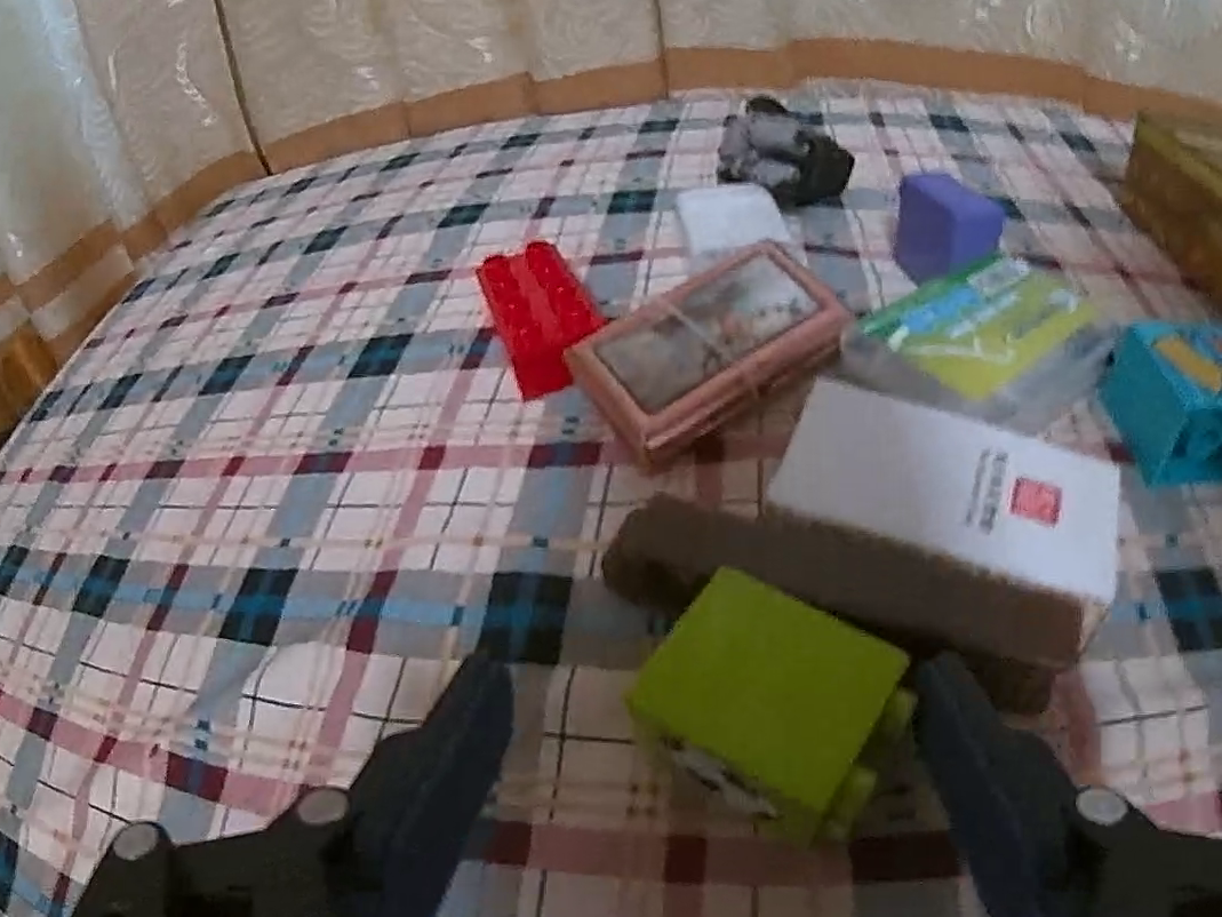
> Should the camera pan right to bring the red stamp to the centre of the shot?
yes
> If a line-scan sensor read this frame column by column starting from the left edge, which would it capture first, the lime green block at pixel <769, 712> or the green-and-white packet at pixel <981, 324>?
the lime green block
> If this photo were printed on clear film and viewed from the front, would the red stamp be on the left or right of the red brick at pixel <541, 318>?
right
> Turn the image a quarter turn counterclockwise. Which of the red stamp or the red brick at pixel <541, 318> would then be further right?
the red stamp
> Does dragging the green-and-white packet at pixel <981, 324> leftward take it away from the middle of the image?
no
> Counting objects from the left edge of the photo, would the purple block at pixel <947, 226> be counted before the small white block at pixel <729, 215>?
no
